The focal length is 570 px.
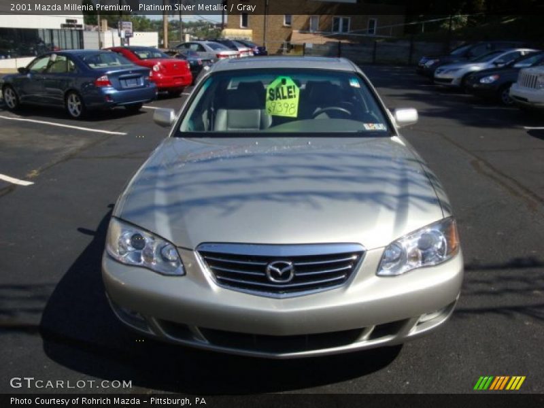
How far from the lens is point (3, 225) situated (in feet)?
18.3

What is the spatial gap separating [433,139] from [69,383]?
8.56 m

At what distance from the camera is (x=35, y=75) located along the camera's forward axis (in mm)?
13352

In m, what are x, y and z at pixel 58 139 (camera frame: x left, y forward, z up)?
(3.90, 10.36, 1.18)

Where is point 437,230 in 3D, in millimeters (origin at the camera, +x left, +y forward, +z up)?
(-867, 2963, -137)

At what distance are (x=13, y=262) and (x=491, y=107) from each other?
42.3 feet

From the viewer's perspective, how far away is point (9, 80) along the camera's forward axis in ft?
45.8

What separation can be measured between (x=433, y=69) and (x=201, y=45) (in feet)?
29.5

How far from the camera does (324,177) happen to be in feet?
10.8

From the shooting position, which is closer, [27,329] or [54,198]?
[27,329]

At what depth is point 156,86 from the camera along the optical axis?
48.9 feet

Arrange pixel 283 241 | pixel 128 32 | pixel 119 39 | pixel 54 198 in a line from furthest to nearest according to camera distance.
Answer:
pixel 119 39 → pixel 128 32 → pixel 54 198 → pixel 283 241

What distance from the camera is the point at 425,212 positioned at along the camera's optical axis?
2994 mm

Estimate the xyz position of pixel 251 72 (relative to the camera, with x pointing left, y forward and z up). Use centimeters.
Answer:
(17, 470, 109)

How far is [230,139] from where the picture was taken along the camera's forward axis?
4113 mm

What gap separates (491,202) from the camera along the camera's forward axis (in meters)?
6.20

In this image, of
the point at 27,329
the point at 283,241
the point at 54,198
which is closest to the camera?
the point at 283,241

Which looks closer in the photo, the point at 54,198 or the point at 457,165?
the point at 54,198

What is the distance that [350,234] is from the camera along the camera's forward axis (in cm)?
275

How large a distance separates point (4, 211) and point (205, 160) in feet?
11.2

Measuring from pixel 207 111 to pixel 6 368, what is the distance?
92.3 inches

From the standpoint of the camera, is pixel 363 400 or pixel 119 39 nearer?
pixel 363 400

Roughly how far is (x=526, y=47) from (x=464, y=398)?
748 inches
